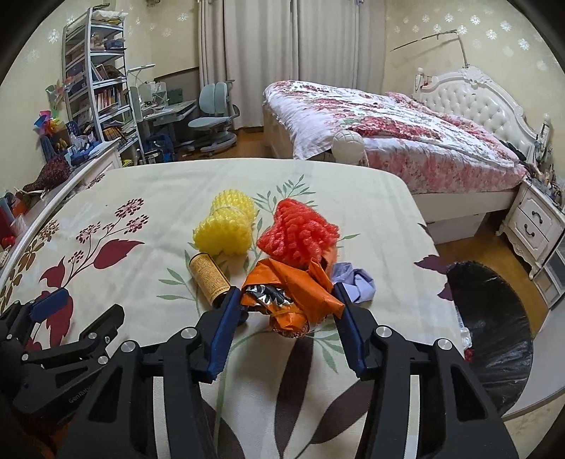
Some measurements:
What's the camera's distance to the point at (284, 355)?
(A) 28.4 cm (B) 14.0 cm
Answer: (B)
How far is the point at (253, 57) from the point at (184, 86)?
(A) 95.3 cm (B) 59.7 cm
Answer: (A)
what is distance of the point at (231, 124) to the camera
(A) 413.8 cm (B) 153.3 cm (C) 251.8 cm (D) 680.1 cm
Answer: (C)
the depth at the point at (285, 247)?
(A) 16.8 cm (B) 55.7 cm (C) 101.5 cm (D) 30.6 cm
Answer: (A)
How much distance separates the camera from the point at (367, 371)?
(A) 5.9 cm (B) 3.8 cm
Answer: (A)
